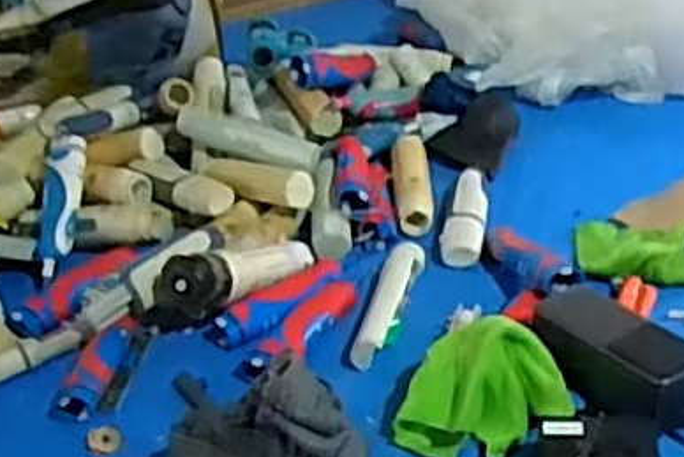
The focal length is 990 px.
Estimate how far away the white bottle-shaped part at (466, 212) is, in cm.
88.4
